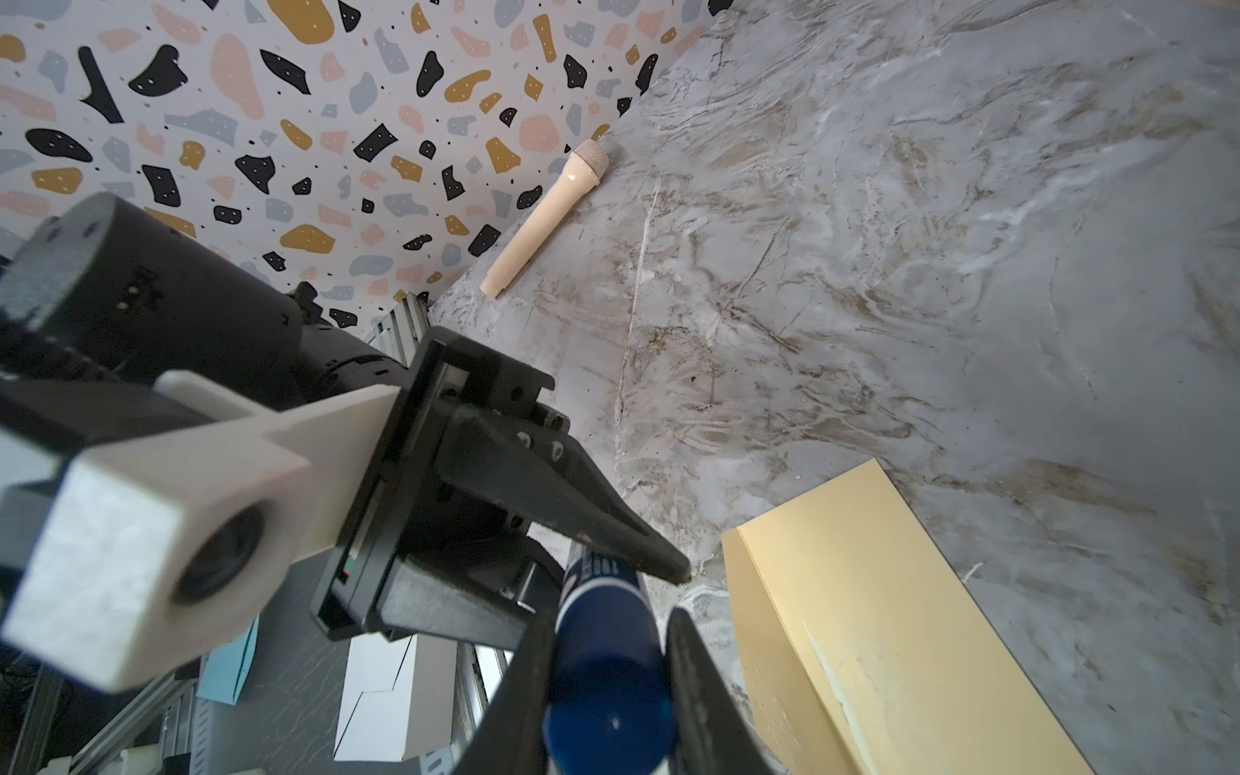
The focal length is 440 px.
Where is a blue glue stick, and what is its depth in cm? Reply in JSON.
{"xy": [609, 728], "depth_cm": 7.6}
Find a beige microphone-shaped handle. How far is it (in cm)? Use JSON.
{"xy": [578, 179], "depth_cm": 56.2}
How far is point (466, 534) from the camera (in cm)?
15.6
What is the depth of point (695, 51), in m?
0.60
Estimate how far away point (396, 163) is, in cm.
60.3
